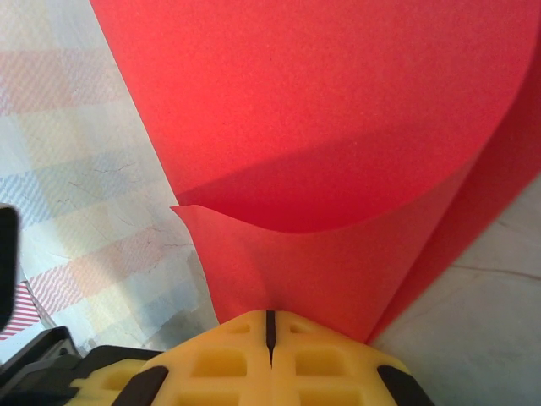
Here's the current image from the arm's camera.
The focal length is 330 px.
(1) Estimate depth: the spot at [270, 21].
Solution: 0.060 m
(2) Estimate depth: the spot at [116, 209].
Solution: 0.149 m
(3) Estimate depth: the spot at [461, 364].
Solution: 0.060 m
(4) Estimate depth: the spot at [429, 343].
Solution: 0.063 m
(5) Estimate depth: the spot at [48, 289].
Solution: 0.386 m
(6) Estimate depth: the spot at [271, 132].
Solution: 0.069 m
